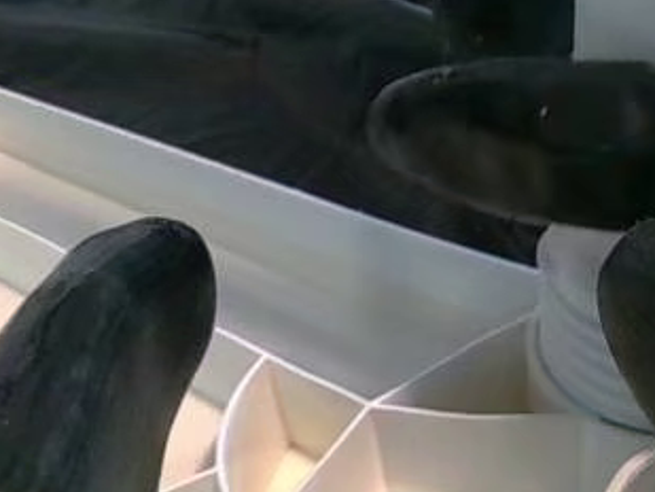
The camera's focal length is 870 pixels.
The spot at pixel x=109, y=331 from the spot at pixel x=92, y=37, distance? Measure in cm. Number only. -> 34.7
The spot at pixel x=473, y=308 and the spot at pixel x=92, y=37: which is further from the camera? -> spot at pixel x=92, y=37
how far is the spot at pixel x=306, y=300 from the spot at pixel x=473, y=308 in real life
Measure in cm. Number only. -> 5.0
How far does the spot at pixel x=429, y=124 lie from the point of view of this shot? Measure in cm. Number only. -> 12.4
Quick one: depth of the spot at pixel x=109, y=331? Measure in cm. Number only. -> 7.5
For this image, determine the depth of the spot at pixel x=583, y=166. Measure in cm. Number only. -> 11.4
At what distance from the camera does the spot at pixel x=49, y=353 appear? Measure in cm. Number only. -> 6.9
